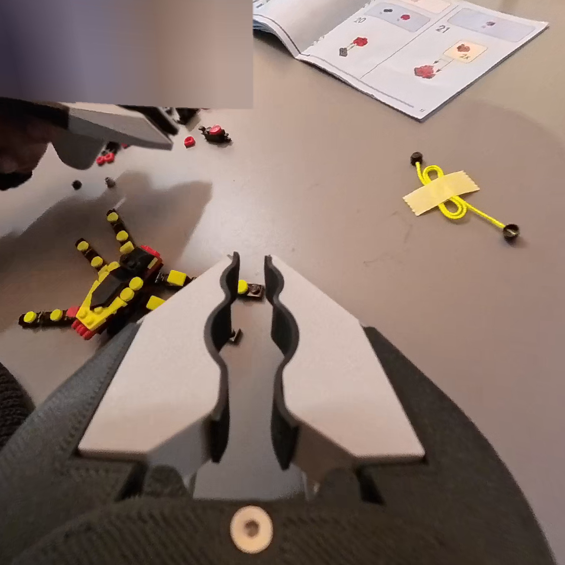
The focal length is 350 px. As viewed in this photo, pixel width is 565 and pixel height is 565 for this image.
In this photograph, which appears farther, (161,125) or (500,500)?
(161,125)

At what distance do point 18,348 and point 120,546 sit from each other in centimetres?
23.5

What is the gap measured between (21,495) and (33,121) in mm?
230

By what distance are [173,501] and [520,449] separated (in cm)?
13.8

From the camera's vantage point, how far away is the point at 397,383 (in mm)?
80

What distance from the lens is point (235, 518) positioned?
0.165 feet

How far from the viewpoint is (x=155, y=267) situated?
20.9 cm

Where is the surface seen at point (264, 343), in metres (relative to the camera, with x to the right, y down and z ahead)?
(-0.011, 0.032, 0.181)

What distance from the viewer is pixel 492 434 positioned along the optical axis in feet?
0.465

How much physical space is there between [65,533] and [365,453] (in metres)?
0.049

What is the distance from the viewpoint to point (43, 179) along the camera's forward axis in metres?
0.310

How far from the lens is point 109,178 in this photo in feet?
0.907

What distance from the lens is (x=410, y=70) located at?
251 mm

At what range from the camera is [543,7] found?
250 mm

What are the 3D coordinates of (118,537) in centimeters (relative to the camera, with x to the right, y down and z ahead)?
(-2.3, 3.6, 4.6)

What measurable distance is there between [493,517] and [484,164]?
19.2 centimetres

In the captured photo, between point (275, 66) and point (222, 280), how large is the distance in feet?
0.851

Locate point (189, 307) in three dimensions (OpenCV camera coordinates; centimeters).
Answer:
(-2.8, 0.7, 9.9)

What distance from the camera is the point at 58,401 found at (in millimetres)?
69
